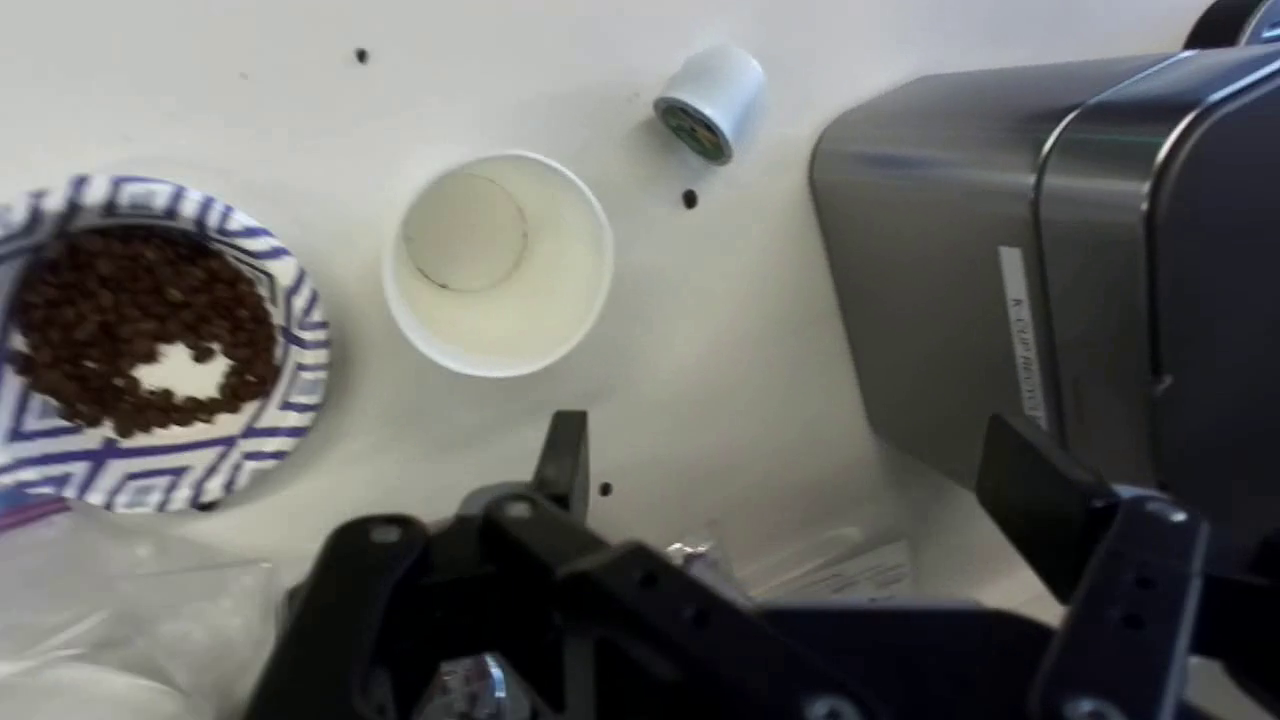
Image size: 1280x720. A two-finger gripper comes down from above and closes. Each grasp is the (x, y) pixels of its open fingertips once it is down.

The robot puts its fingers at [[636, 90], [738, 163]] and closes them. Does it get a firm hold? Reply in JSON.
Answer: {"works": true}

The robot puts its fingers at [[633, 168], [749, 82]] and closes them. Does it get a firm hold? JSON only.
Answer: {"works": false, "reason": "slips"}

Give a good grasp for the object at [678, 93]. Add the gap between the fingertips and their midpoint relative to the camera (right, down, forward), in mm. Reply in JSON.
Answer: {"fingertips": [[661, 61], [736, 170]], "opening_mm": 71, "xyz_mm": [30, -132, 395]}

